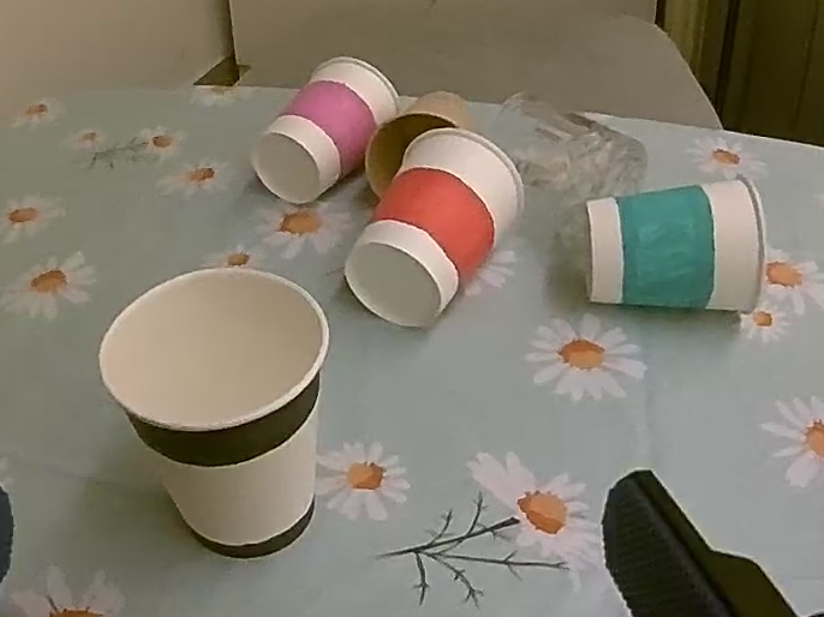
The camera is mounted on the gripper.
Query: hey, in this photo is the teal-banded cup seen at [687, 249] on the left or right side of the brown cup seen at [441, 108]?
Result: right
Query: i need to know: does the brown cup seen at [441, 108] go farther from the camera or closer to the camera when it's moved to the black-and-white paper cup seen at [214, 363]?
Result: closer
Query: Find the black-and-white paper cup seen at [214, 363] in the image. Is the teal-banded cup seen at [687, 249] to the right or left of it?
Result: right
Query: Up or down in the image: which way must the brown cup seen at [441, 108] move to reach the teal-banded cup seen at [687, 249]?
Result: down
Query: Compared with 3 centimetres, is the black-and-white paper cup seen at [214, 363] narrower? Answer yes or no.
Result: no
Query: In image coordinates, must the teal-banded cup seen at [687, 249] move up or down to reach the black-and-white paper cup seen at [214, 363]?
Result: down
